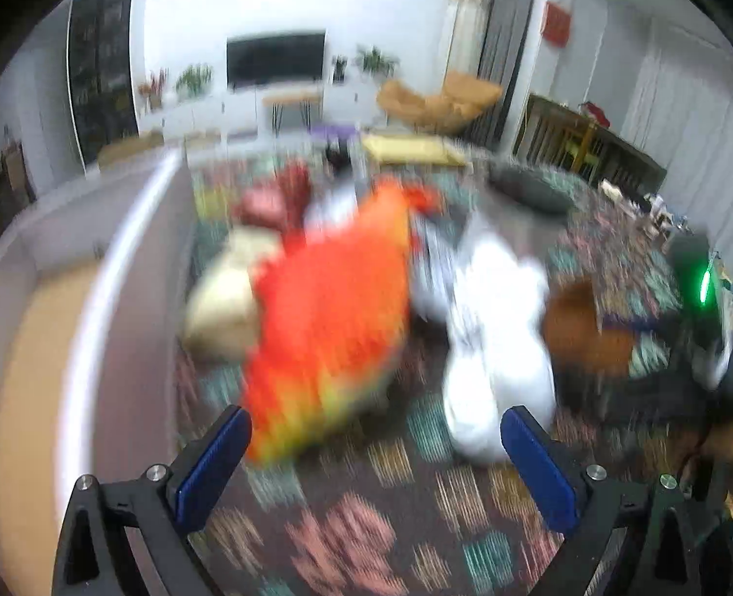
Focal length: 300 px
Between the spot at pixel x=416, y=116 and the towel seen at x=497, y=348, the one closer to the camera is the towel seen at x=497, y=348.
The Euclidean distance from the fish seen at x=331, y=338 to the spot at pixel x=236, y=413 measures 7.2 cm.
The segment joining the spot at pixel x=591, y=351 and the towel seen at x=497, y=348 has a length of 10.0 cm.
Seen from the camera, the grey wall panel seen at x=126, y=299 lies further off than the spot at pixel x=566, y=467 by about 6.8 cm.
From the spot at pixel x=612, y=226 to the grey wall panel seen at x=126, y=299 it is 77.9 cm.
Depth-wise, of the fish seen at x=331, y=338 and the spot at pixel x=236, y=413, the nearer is the spot at pixel x=236, y=413.
